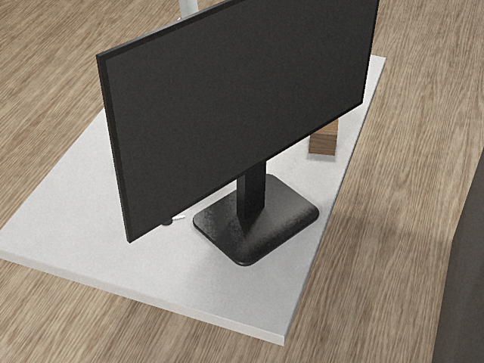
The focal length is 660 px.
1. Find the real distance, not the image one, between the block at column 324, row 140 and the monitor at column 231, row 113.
approx. 0.42 m
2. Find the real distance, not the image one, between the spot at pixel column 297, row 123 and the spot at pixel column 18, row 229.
approx. 0.59 m
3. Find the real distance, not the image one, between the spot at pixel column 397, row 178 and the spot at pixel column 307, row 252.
approx. 1.15 m
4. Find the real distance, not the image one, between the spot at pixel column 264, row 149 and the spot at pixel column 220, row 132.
approx. 0.14 m
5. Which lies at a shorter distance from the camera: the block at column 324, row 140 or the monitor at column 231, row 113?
the monitor
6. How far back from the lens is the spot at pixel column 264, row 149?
approx. 1.22 m
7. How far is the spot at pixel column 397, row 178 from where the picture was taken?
approx. 2.34 m
